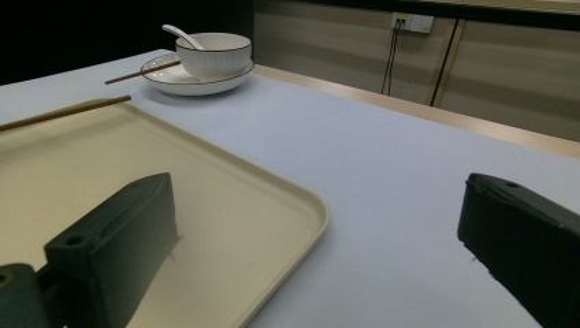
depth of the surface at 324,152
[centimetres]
The camera is 33.7 centimetres from the surface at 324,152.

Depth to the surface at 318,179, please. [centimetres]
The surface at 318,179 sits about 29.8 centimetres away.

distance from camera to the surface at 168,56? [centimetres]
53.5 centimetres or so.

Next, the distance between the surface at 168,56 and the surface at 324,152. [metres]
Around 0.372 metres, point to point.

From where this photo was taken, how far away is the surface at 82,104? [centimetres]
Roughly 40.1 centimetres from the viewpoint.

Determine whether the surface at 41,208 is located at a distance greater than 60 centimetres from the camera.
Nope.

